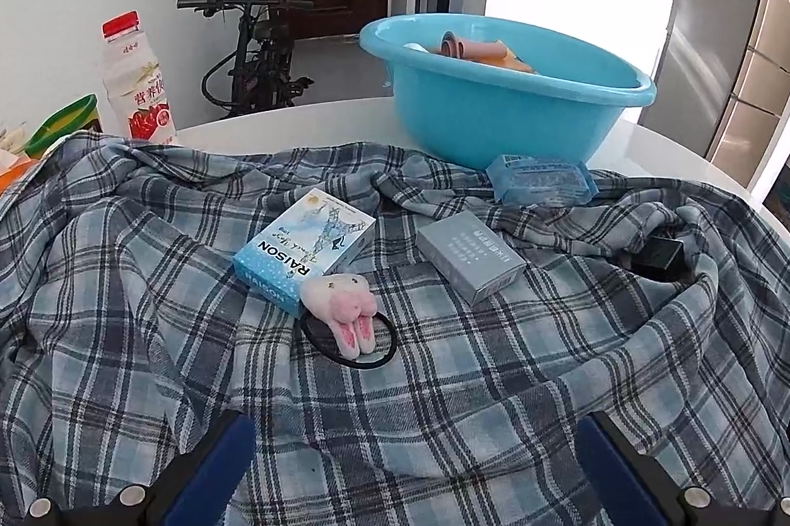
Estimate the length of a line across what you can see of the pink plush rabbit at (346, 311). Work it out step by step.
True span ≈ 3.3 cm
Opposite edges: (323, 323), (375, 298)
Apparent span = √((375 − 323)² + (323 − 298)²) = 58 px
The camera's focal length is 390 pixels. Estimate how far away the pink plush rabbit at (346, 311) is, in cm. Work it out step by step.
Depth = focal length × true span / apparent span = 390 × 3.3 / 58 = 22.2 cm
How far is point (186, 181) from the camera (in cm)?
29.2
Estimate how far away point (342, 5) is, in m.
3.089
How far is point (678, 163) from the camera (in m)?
0.441
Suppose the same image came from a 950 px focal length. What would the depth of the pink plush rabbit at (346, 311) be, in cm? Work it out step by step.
Depth = focal length × true span / apparent span = 950 × 3.3 / 58 = 54.1 cm
